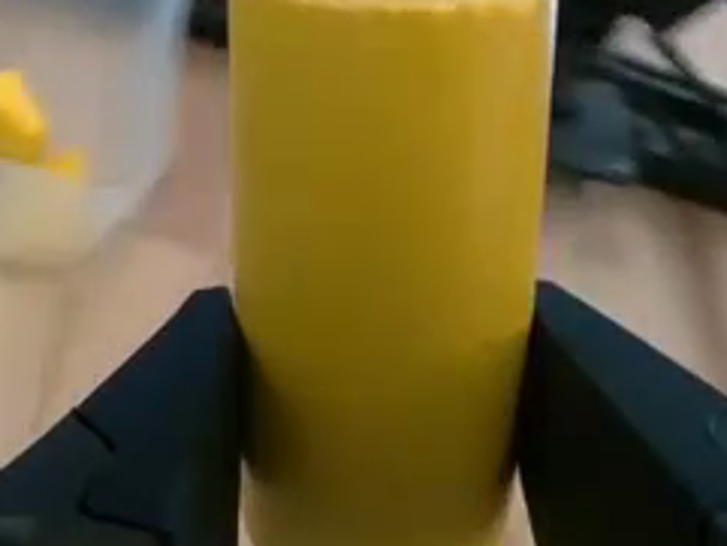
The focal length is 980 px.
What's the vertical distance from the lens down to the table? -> It's 308 millimeters up.
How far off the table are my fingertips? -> I'd estimate 219 millimeters.
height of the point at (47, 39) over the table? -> It's 0 millimeters up.
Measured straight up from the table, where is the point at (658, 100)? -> Its height is 17 millimeters.
